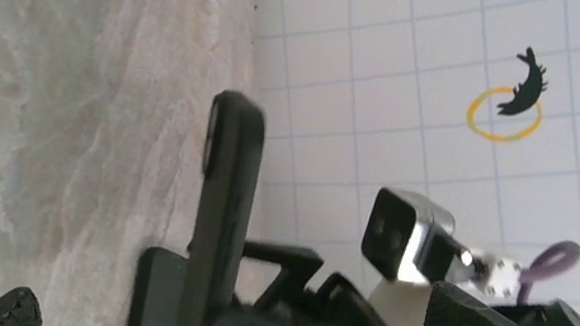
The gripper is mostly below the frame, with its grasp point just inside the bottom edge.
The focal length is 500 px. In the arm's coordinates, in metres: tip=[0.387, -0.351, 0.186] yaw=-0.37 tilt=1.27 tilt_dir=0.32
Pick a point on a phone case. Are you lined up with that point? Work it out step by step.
Phone case: at (230, 203)
Spot straight below the gripper: left of the picture
Gap right in the picture ≈ 0.091 m
Gap up in the picture ≈ 0.027 m
Picture right, in the arm's axes = (cos(yaw), sin(yaw)) = (cos(-0.37), sin(-0.37)) = (0.932, -0.362)
Picture up, in the arm's axes = (-sin(yaw), cos(yaw)) = (0.362, 0.932)
Move = gap right × picture right + gap up × picture up = 0.091 × (0.932, -0.362) + 0.027 × (0.362, 0.932) = (0.095, -0.008) m
Target = tip + move = (0.387, -0.351) + (0.095, -0.008) = (0.482, -0.359) m
Length of the move = √(0.095² + (-0.008)²) = 0.095 m
Lined up (within 0.02 m)? 0.095 ≥ 0.02, so no
